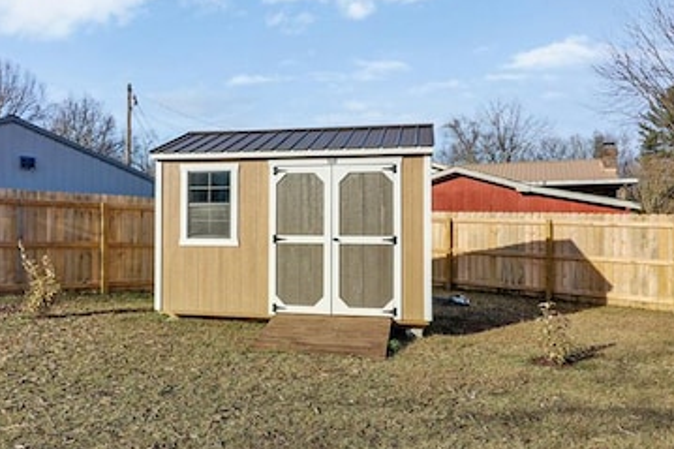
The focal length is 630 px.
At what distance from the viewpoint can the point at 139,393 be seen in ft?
17.0

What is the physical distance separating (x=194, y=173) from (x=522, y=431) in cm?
560

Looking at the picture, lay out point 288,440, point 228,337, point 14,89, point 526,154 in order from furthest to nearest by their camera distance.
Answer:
1. point 526,154
2. point 14,89
3. point 228,337
4. point 288,440

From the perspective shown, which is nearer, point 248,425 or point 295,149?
point 248,425

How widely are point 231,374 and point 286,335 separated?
155 cm

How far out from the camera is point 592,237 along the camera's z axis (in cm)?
1206

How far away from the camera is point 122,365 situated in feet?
20.1

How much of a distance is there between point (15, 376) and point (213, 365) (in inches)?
70.7

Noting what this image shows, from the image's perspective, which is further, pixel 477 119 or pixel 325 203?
pixel 477 119

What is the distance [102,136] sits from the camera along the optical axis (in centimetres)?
3897

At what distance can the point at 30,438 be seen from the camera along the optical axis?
3976mm

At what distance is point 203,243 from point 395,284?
8.76 ft

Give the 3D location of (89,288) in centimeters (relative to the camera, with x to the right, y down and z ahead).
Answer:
(-456, 118, 1143)

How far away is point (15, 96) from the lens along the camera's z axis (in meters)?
33.5

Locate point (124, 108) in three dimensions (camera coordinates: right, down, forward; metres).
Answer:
(-9.19, -5.02, 27.01)

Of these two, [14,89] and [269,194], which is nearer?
[269,194]

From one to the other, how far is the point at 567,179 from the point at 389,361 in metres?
18.1

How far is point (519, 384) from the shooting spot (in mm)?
5930

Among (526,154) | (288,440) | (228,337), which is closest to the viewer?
(288,440)

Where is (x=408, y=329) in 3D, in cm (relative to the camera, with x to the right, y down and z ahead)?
(90, 134, 812)

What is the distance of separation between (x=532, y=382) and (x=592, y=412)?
97 cm

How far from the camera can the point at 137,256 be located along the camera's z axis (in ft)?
40.1

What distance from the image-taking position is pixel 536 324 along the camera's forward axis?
948 cm
